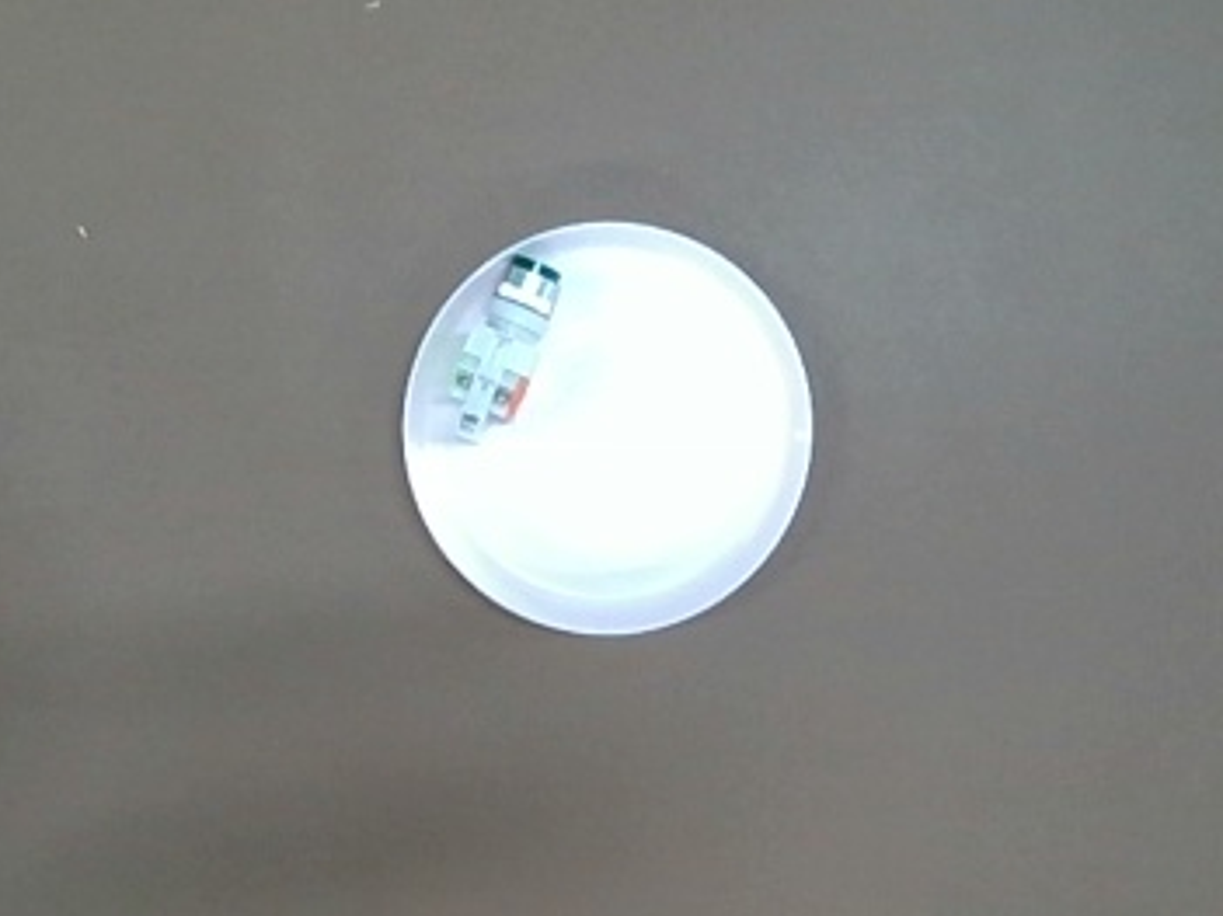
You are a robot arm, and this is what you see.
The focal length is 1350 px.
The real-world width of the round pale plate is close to 0.18 m.
